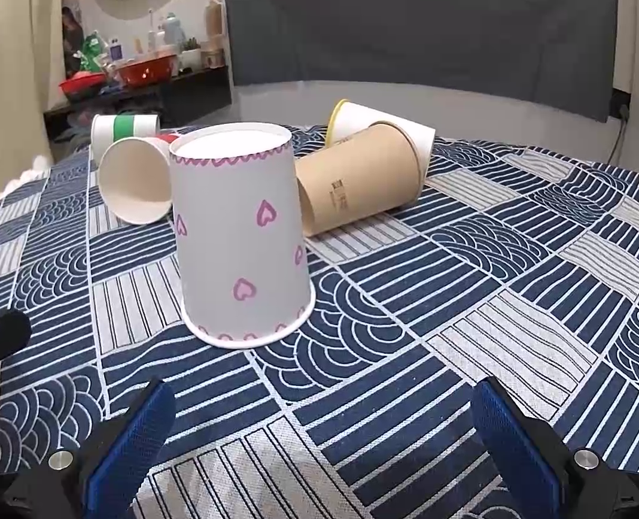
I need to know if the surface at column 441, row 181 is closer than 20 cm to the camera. no
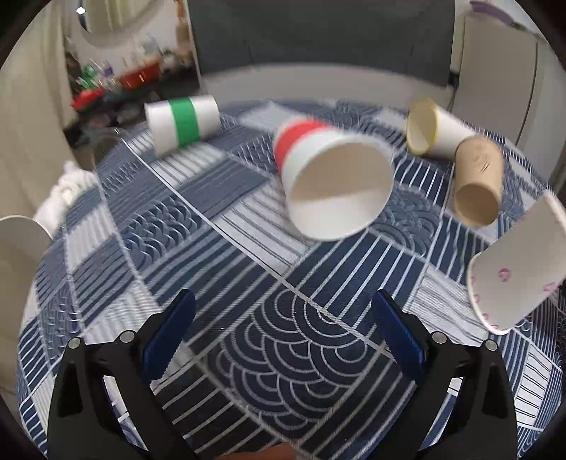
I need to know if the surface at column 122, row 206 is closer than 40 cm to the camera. yes
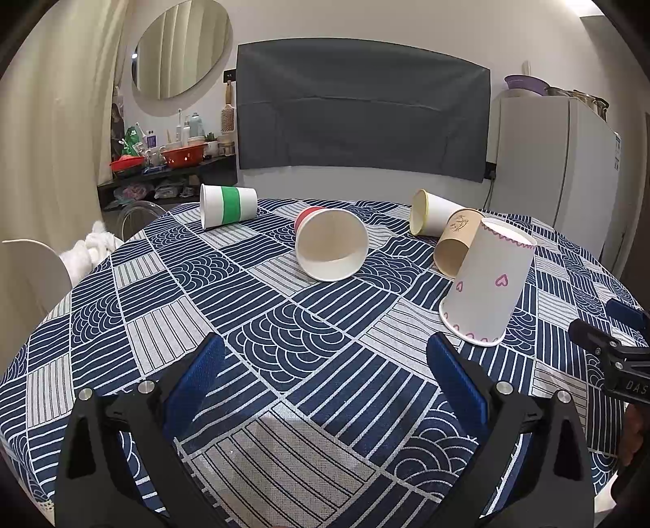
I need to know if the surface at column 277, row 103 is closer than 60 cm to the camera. no
